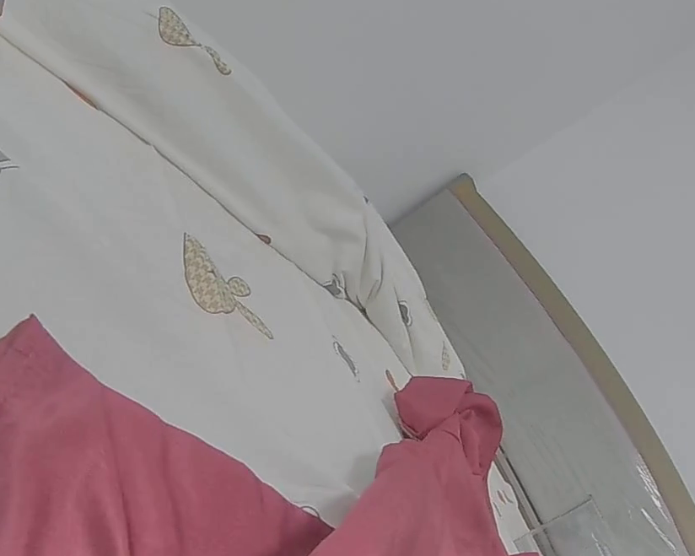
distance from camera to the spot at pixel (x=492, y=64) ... 118.0 cm
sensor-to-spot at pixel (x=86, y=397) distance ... 10.5 cm
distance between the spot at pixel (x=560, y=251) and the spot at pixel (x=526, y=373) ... 44.7 cm
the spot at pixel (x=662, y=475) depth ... 93.6 cm
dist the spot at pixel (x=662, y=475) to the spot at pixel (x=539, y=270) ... 66.2 cm
